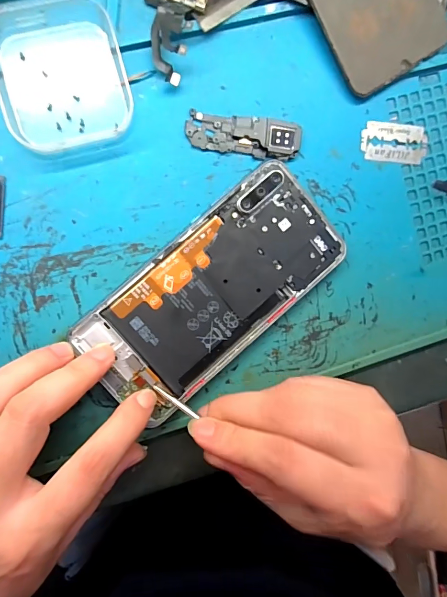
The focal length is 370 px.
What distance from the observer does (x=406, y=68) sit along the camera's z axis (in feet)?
0.742

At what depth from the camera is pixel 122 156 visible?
20.1 centimetres

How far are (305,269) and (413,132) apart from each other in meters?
0.108

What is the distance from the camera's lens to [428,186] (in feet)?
0.781

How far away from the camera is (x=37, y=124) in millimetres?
188

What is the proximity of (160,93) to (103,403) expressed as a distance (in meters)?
0.173

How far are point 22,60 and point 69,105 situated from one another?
2.9cm

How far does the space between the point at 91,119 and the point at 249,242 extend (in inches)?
4.22

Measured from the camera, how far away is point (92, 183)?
197 mm

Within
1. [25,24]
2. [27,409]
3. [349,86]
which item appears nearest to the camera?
[27,409]

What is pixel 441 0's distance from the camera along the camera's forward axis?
22.8 cm

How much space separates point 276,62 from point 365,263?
0.127 m

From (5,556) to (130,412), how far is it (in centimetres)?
7.3

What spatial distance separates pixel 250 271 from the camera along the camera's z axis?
0.685 ft

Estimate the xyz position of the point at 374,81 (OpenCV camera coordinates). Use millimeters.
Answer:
(85, -123, 223)

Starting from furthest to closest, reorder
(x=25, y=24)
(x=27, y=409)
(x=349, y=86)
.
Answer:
(x=349, y=86) > (x=25, y=24) > (x=27, y=409)

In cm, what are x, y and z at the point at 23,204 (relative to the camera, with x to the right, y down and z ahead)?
(-10.6, -5.0, 19.0)

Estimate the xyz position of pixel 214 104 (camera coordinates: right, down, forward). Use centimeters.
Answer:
(-0.6, -10.7, 20.9)

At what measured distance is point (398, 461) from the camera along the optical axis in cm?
16.7

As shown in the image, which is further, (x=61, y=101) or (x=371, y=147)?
(x=371, y=147)

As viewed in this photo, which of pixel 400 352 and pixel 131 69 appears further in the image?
pixel 400 352

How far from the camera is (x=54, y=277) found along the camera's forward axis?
0.194 meters

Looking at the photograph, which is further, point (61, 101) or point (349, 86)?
point (349, 86)
